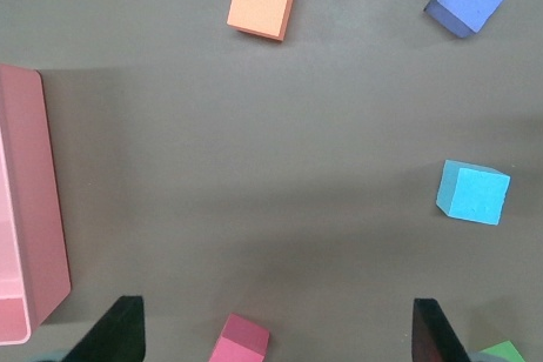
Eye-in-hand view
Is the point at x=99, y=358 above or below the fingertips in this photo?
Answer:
below
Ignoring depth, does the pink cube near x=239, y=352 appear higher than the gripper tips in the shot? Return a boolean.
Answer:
false
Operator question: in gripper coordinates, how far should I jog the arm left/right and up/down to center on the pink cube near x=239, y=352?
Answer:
left by 7.4 centimeters / down by 22.8 centimeters
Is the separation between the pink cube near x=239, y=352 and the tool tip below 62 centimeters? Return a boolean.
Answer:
true
